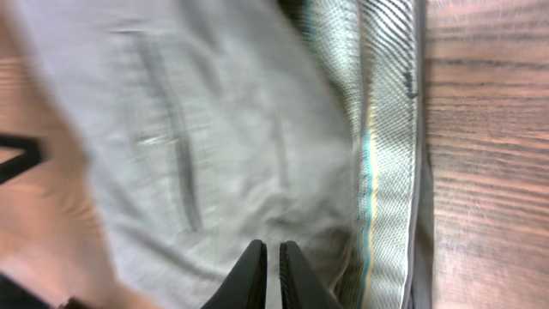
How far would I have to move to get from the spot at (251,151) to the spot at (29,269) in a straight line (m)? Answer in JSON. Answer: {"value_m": 0.588}
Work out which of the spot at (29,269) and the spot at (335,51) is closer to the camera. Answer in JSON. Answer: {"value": "spot at (335,51)"}
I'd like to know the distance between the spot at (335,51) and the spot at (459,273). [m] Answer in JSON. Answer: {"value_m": 0.132}
